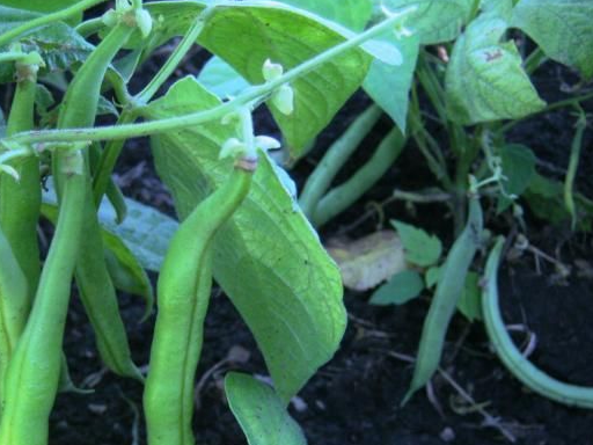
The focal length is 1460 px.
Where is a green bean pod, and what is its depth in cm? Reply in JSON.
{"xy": [36, 387], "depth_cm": 44.5}
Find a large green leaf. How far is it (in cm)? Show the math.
Pixel: (256, 246)
Opposite edges: (170, 88), (321, 364)
Apparent span = sqrt((321 - 170)^2 + (364 - 88)^2) = 315 px
Physical span ≈ 9.9 cm
Distance from the camera = focal length * physical span / apparent span = 1460 * 9.9 / 315 = 45.9 cm
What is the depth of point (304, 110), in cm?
50.5
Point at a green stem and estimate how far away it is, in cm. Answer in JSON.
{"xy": [191, 117], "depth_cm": 40.3}
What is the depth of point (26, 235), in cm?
46.1
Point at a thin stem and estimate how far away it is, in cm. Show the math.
Pixel: (176, 56)
Opposite edges: (140, 102), (211, 9)
Apparent span = sqrt((211 - 140)^2 + (102 - 9)^2) = 117 px
Physical span ≈ 3.6 cm
Distance from the camera = focal length * physical span / apparent span = 1460 * 3.6 / 117 = 44.9 cm
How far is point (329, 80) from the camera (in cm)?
48.7
